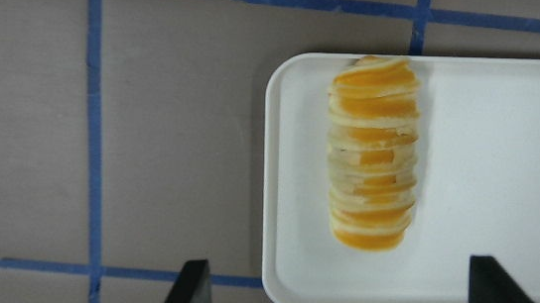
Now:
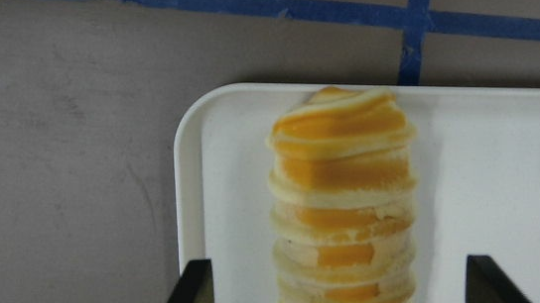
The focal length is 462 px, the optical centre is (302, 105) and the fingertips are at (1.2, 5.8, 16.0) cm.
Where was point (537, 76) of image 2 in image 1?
[496, 50]
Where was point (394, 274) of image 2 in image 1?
[405, 170]
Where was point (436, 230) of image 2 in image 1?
[429, 148]
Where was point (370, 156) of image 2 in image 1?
[394, 97]
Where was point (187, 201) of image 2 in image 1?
[271, 128]
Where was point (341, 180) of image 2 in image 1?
[377, 111]
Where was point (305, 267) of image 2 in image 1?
[351, 165]
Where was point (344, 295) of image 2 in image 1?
[375, 182]
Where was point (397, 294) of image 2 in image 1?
[406, 183]
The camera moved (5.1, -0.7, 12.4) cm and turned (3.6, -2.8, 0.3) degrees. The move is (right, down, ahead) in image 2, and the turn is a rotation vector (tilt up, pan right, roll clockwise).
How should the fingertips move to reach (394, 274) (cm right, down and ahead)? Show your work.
In image 1: (405, 170)
Lens distortion: small
Without the rotation = (405, 170) rotated by (-3.6, 2.8, -0.3) degrees = (431, 200)
Shift in y = 200 - 274 = -74 px
Pixels from centre = 200 - 105 = 95 px
Depth = (focal length · move down - pixels from centre · move ahead) / shift = (462 · (-0.7) - 95 · 12.4) / (-74) = (-323.4 - 1178) / (-74) = -1501.4 / (-74) = 20.3 cm
Right of the camera = (x - centre x) · depth / focal length = (394 - 302) · 20.3 / 462 = 4.0 cm
Down from the camera = (y - centre y) · depth / focal length = (274 - 105) · 20.3 / 462 = 7.4 cm
Offset = (right, down, depth) - fingertips = (4.0, 7.4, 20.3) - (1.2, 5.8, 16.0) = (2.8, 1.6, 4.3) cm
Is that point where the fingertips would close? no
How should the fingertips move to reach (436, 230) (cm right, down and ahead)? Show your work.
In image 1: (429, 148)
Lens distortion: small
Without the rotation = (429, 148) rotated by (-3.6, 2.8, -0.3) degrees = (455, 178)
Shift in y = 178 - 230 = -52 px
Pixels from centre = 178 - 105 = 73 px
Depth = (focal length · move down - pixels from centre · move ahead) / shift = (462 · (-0.7) - 73 · 12.4) / (-52) = (-323.4 - 905.2) / (-52) = -1228.6 / (-52) = 23.6 cm
Right of the camera = (x - centre x) · depth / focal length = (436 - 302) · 23.6 / 462 = 6.8 cm
Down from the camera = (y - centre y) · depth / focal length = (230 - 105) · 23.6 / 462 = 6.4 cm
Offset = (right, down, depth) - fingertips = (6.8, 6.4, 23.6) - (1.2, 5.8, 16.0) = (5.6, 0.6, 7.6) cm
Is that point where the fingertips would close? no
